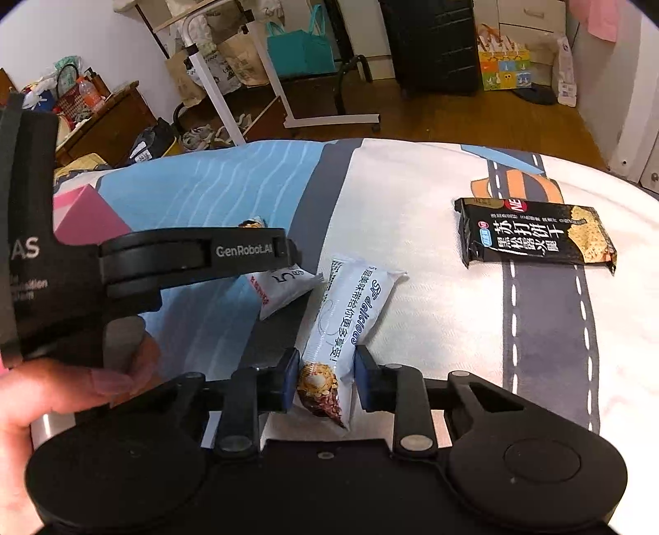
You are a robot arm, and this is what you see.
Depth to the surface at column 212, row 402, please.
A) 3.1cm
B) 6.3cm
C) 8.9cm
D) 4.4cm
C)
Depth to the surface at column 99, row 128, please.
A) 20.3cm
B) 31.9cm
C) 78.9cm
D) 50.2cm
C)
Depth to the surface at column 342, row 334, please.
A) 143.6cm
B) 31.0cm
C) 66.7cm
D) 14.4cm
D)
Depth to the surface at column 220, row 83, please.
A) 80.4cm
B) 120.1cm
B)
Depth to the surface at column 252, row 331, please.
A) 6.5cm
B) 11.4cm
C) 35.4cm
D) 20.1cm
D)
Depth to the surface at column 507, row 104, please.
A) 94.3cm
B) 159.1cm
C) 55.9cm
A)
